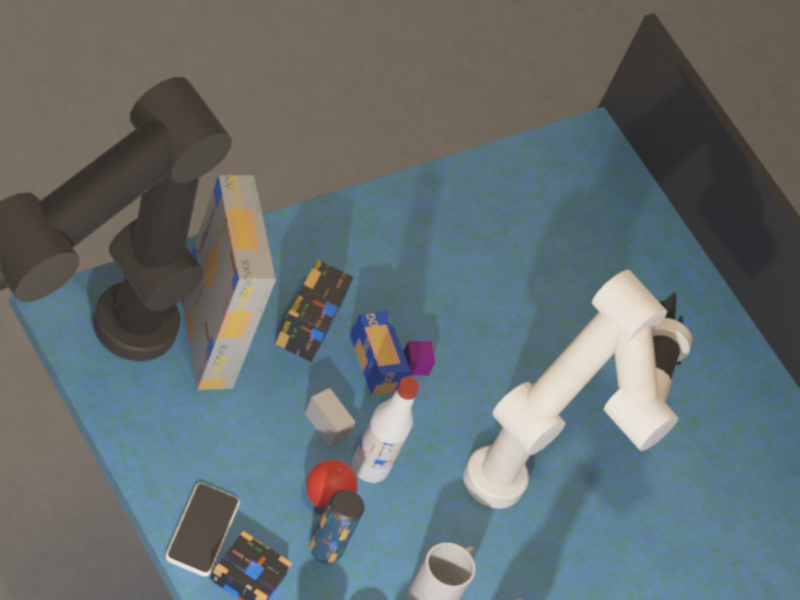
depth to the phone at x=202, y=529 = 4.0 m
depth of pixel x=362, y=315 = 4.2 m
lens-to-box at x=228, y=282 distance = 4.0 m
camera range to the bottle at x=386, y=433 = 4.0 m
pixel x=233, y=334 depth (from camera) = 4.0 m
pixel x=362, y=315 to the box at x=228, y=282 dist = 0.3 m
